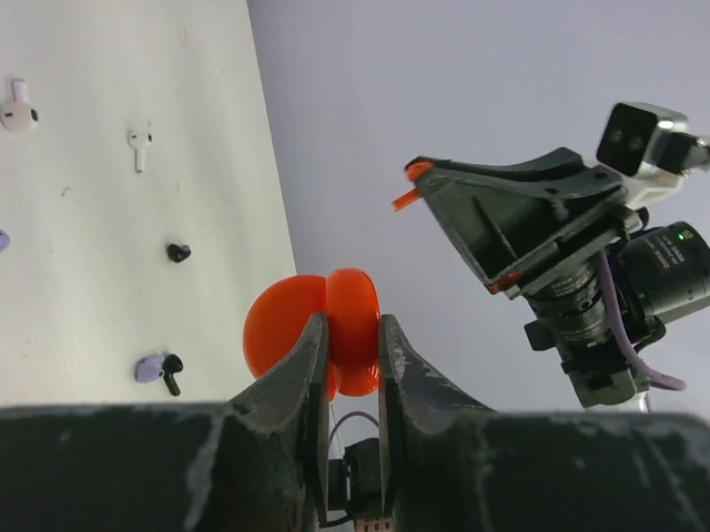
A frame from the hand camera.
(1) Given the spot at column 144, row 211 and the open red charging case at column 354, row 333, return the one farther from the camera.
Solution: the spot at column 144, row 211
